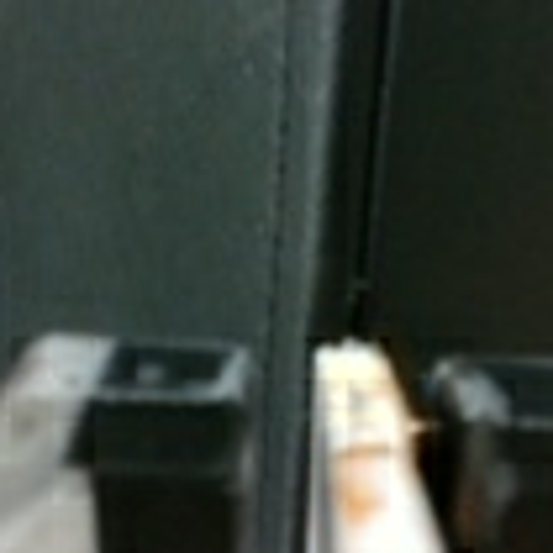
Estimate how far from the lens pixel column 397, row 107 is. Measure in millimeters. 71 mm
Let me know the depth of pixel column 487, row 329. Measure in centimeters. 8.0 cm
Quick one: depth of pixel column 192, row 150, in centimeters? 8.9 cm
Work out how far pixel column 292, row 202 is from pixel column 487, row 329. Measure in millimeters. 24 mm
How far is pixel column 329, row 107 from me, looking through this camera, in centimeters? 6.8 cm
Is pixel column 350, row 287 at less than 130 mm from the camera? yep
